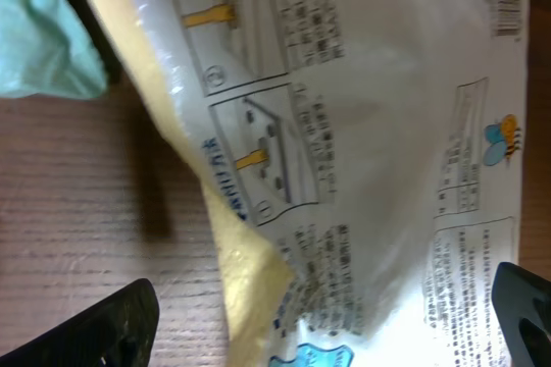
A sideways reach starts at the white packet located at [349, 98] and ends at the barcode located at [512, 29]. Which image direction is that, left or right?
Right
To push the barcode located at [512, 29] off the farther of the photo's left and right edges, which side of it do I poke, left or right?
Right
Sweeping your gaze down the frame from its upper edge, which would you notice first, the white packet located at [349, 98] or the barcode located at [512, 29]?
The barcode
